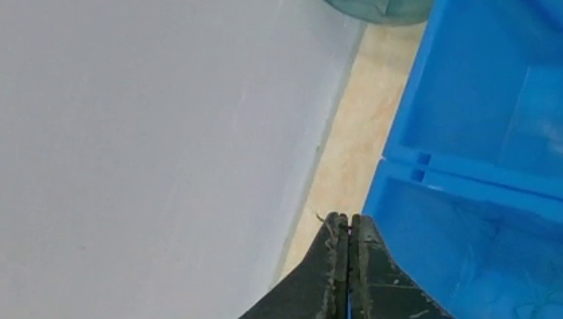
the camera and the surface at column 468, row 240 less than 100cm apart? Write 1 for yes and 0 for no.
=> 1
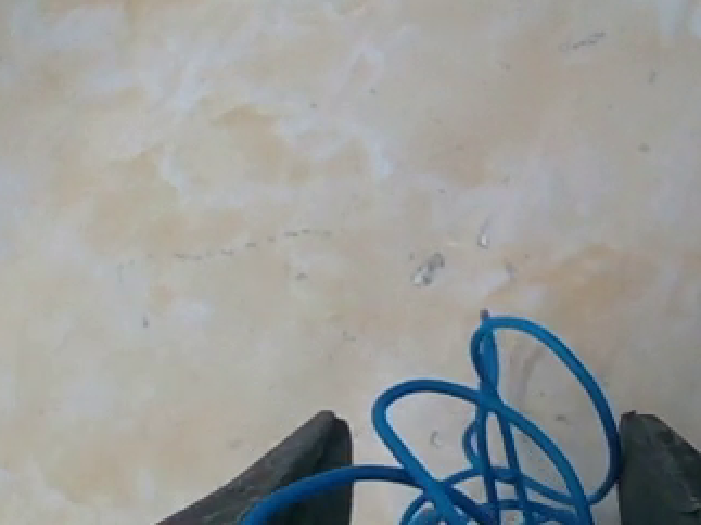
the camera and the surface at column 439, row 181 less than 50cm apart? Write 1 for yes and 0 for no.
=> 1
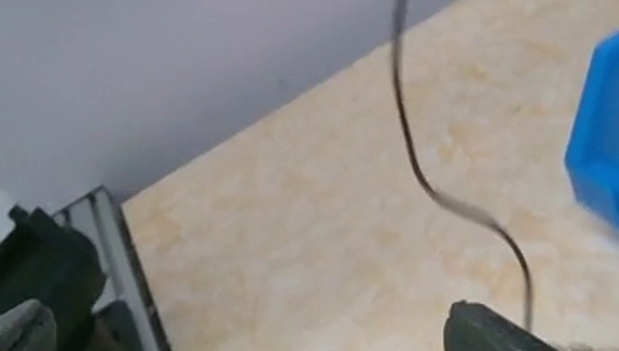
the camera and the surface at column 616, row 152 less than 20cm apart? Write 1 for yes and 0 for no.
=> 0
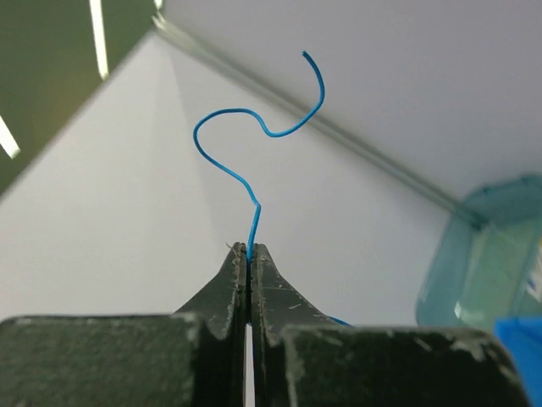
the camera and the surface at column 506, row 377 less than 7cm apart? Write 1 for yes and 0 for no.
=> 1
